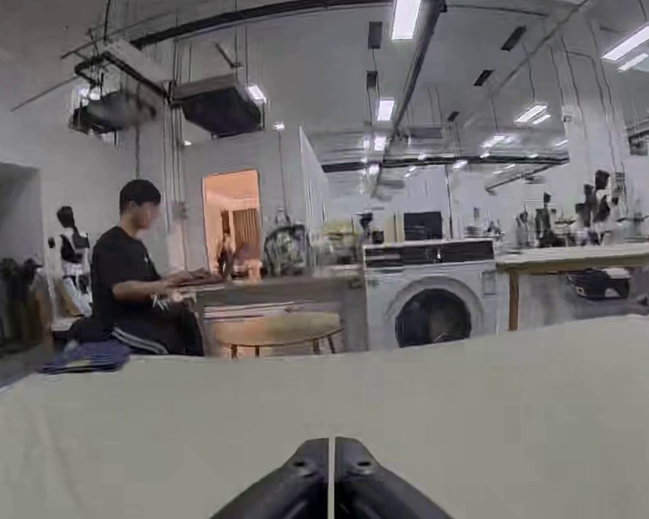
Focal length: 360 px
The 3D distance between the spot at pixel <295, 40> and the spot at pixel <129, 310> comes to 689.3 cm.
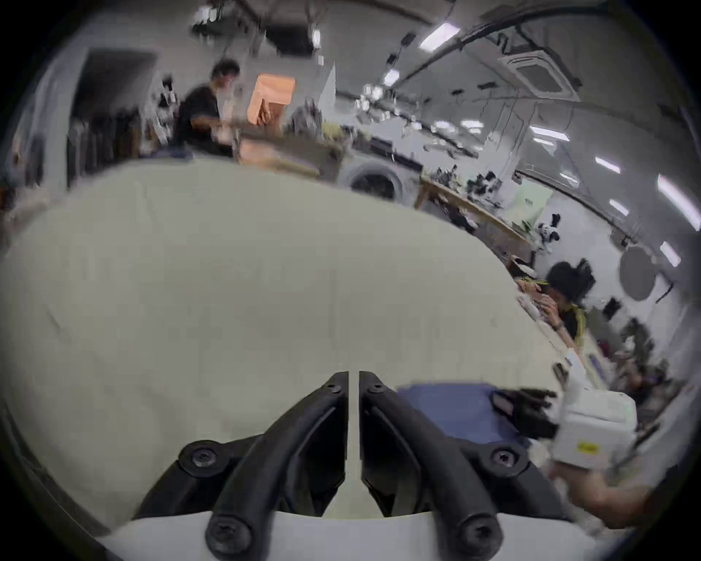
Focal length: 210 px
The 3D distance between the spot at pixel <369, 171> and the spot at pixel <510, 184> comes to 668.5 cm.
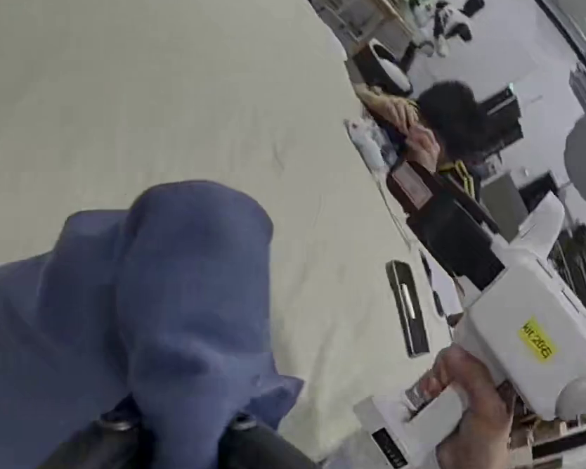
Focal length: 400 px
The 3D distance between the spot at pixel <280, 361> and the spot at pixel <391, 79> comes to 405.8 cm.
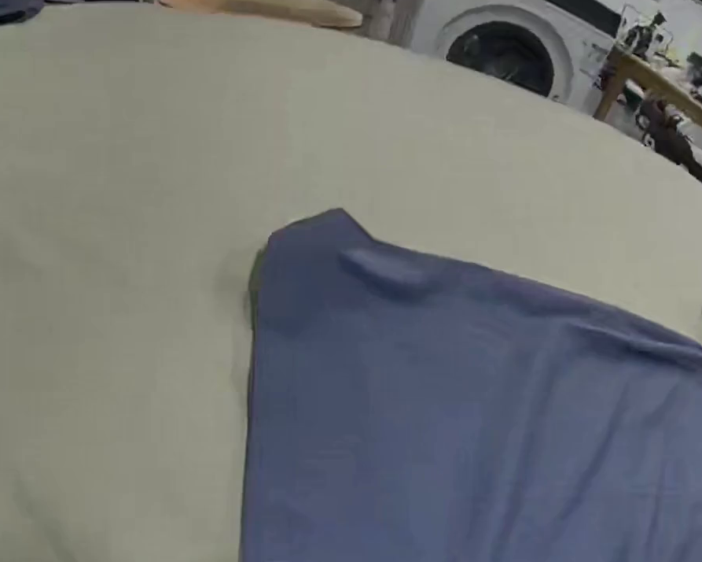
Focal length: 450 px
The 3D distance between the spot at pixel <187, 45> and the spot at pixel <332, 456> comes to 55.9 cm.
